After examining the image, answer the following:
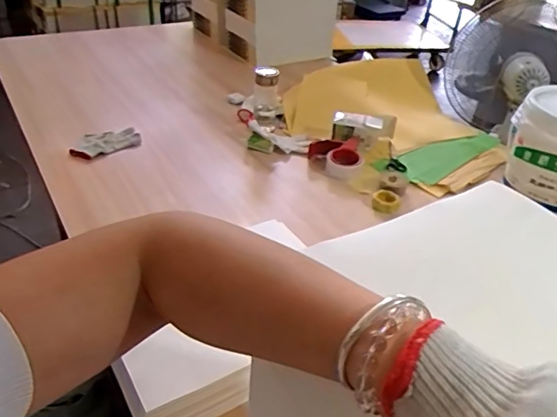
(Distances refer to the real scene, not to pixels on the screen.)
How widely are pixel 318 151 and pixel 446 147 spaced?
383 millimetres

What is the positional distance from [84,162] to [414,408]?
124.6cm

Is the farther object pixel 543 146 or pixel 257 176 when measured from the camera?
pixel 257 176

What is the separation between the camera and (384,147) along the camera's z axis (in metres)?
1.408

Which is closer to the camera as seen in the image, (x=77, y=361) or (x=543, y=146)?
(x=77, y=361)

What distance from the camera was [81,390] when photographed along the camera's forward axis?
1.186m

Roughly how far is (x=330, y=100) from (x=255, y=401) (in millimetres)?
1197

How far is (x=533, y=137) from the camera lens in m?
1.115

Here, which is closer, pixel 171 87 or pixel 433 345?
pixel 433 345

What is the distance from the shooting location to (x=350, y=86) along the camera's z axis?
156.1 cm

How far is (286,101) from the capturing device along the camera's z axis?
156.8 cm

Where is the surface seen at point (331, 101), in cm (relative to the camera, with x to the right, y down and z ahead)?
(17.0, -34.1, 156.5)

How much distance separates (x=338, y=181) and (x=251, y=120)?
321mm

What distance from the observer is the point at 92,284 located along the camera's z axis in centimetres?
29.8

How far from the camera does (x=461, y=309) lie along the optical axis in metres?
0.349

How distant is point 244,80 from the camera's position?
156.5cm

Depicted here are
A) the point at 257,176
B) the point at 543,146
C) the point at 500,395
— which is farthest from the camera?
the point at 257,176

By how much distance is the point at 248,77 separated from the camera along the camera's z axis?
155.9cm

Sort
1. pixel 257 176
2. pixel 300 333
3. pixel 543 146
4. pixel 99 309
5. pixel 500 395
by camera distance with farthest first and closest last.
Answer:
pixel 257 176
pixel 543 146
pixel 99 309
pixel 300 333
pixel 500 395

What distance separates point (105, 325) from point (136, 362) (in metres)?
0.406

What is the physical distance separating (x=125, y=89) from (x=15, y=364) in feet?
5.143

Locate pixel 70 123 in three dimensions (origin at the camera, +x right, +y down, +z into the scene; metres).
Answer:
(-0.750, -0.309, 1.776)

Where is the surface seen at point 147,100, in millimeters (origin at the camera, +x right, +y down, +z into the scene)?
(-449, -373, 1689)
